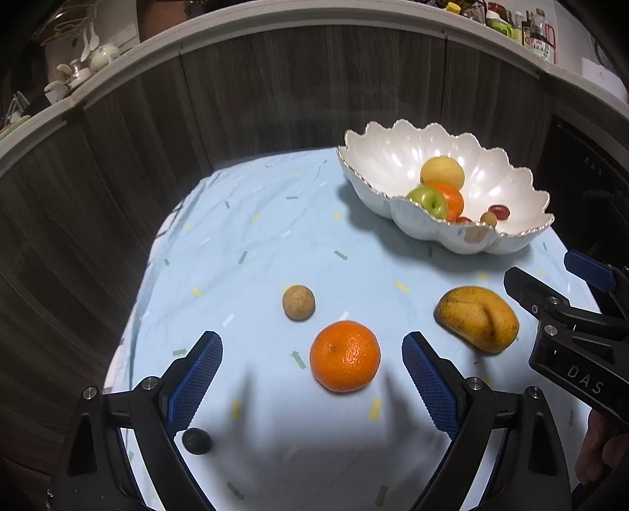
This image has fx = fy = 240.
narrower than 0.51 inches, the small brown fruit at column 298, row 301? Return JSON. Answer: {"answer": false}
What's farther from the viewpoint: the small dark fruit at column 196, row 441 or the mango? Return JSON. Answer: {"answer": "mango"}
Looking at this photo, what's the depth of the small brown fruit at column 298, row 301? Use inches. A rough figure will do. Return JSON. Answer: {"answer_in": 7}
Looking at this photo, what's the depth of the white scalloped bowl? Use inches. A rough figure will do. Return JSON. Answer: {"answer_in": 8}
